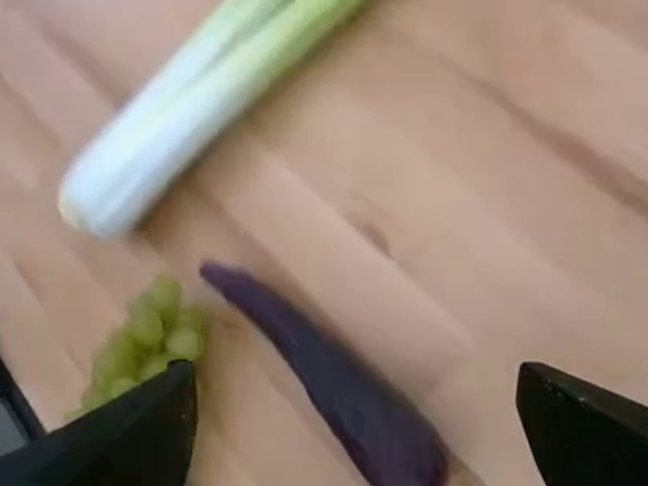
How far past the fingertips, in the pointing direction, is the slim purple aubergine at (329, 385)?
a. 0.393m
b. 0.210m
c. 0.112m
c
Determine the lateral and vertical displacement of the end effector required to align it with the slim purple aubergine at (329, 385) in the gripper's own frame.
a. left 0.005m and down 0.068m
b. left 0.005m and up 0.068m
a
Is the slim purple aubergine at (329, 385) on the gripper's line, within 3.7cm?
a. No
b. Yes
a
